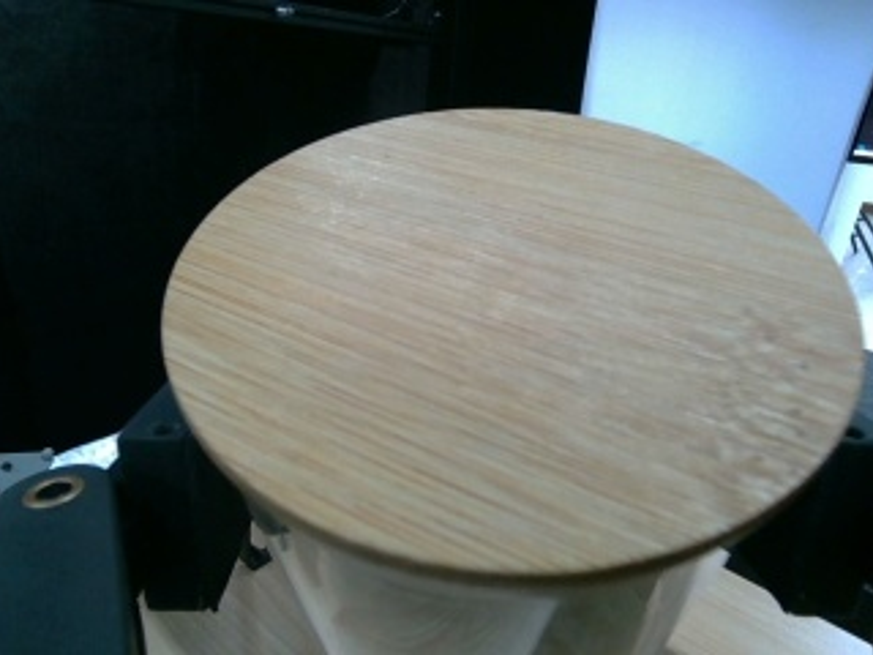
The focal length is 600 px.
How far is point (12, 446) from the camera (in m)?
1.157
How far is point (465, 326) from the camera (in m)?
0.074
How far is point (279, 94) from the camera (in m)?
1.302
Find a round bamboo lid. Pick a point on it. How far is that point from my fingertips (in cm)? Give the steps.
Where the fingertips would meet: pixel (467, 360), depth: about 11.2 cm
Round bamboo lid: pixel (514, 334), depth: about 7.3 cm
Ahead = object depth - fingertip depth = 7.3 - 11.2 = -3.9 cm
Right of the fingertips: about 0.3 cm
Down from the fingertips: about -0.6 cm
Distance = sqrt(ahead^2 + right^2 + down^2) = sqrt((-3.9)^2 + 0.3^2 + (-0.6)^2) = 4.0 cm
